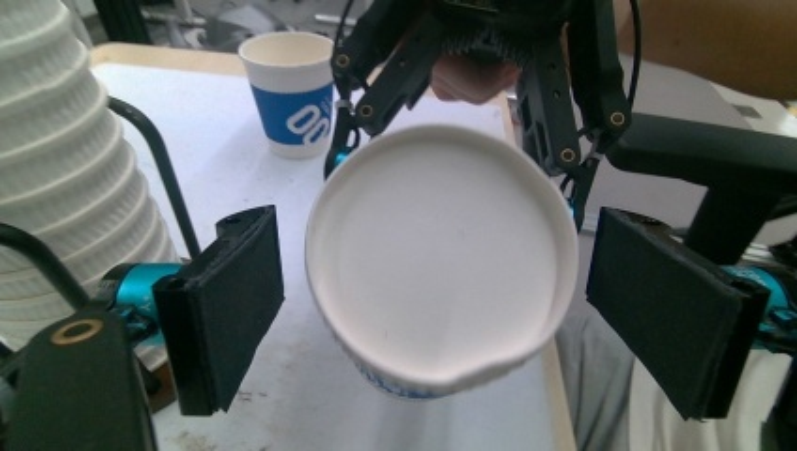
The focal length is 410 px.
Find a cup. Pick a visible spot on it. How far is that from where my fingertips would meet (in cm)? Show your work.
Where the fingertips would meet: pixel (436, 247), depth ≈ 11.2 cm
Cup: pixel (277, 68), depth ≈ 30.7 cm
Ahead = object depth − fingertip depth = 30.7 − 11.2 = 19.5 cm
Right of the fingertips ≈ -10.1 cm
Down from the fingertips ≈ -12.4 cm
Straight-line distance = √(ahead² + right² + down²) = √(19.5² + (-10.1)² + (-12.4)²) = 25.2 cm
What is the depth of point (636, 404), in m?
0.29
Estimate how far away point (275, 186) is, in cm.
34.6
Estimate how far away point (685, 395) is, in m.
0.07
